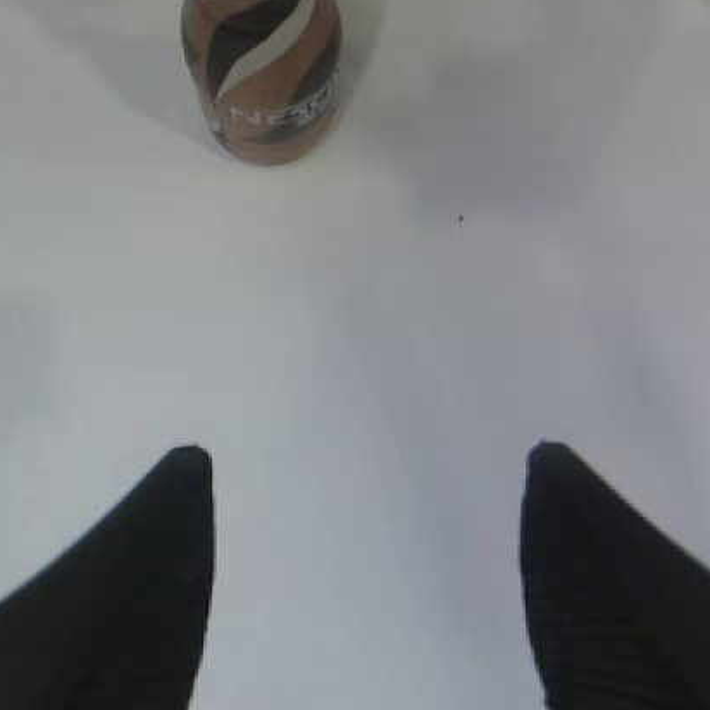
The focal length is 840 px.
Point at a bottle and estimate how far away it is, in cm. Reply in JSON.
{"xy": [259, 16], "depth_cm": 25.5}
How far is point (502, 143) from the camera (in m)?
0.376
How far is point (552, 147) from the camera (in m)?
0.377
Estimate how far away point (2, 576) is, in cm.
33.3
